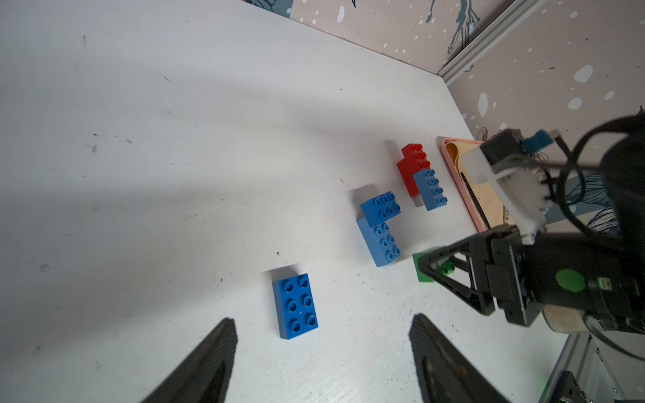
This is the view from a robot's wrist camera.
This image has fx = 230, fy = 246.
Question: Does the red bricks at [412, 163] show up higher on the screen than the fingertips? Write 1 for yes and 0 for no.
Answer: 1

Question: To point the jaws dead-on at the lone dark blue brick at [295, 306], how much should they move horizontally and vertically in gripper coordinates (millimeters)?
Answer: left 24 millimeters, down 92 millimeters

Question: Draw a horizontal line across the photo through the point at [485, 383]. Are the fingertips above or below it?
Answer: above

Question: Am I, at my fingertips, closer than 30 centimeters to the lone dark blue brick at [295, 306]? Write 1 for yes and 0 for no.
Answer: 1

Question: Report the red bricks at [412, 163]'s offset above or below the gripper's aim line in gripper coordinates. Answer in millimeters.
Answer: down 40 millimeters

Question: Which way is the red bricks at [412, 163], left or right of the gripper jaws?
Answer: right

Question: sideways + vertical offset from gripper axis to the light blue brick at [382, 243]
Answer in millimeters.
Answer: right 79 millimeters, down 93 millimeters

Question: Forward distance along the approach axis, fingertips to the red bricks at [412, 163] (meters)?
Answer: 0.310 meters

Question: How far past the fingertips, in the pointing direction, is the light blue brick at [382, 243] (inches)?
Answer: 6.7 inches

